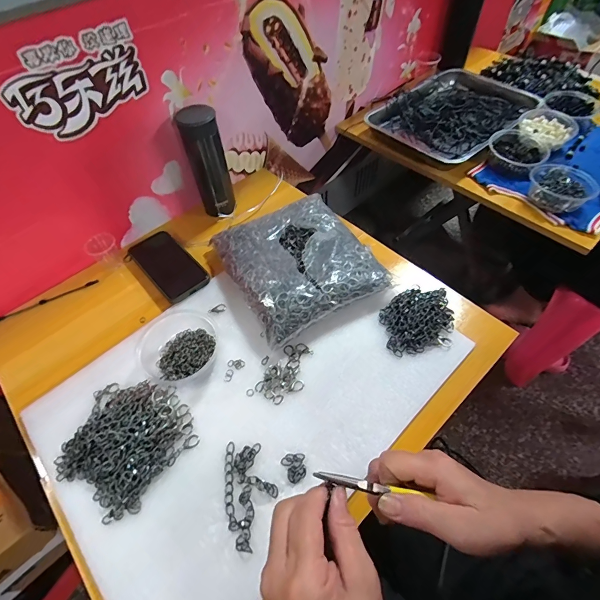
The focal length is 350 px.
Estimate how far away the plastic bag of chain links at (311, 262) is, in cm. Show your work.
Edge pixels: (250, 308), (364, 244)
Real span across the view ~ 21.9 cm
Span in pixels = sqrt((364 - 250)**2 + (308 - 244)**2) = 131 px
Distance = focal length * real span / span in pixels = 350 * 21.9 / 131 = 58.5 cm
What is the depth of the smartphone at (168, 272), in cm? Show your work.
Edge pixels: (144, 239), (194, 293)
Real span across the view ~ 13.3 cm
Span in pixels = sqrt((194 - 144)**2 + (293 - 239)**2) = 74 px
Distance = focal length * real span / span in pixels = 350 * 13.3 / 74 = 62.9 cm
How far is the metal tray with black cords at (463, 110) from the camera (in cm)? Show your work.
Edge pixels: (365, 121), (540, 100)
Real span across the view ~ 41.6 cm
Span in pixels = sqrt((540 - 365)**2 + (121 - 100)**2) = 176 px
Distance = focal length * real span / span in pixels = 350 * 41.6 / 176 = 82.7 cm
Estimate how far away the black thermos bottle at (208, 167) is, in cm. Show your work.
Edge pixels: (191, 105), (217, 216)
Real span across the view ~ 21.5 cm
Span in pixels = sqrt((217 - 191)**2 + (216 - 105)**2) = 114 px
Distance = focal length * real span / span in pixels = 350 * 21.5 / 114 = 66.0 cm
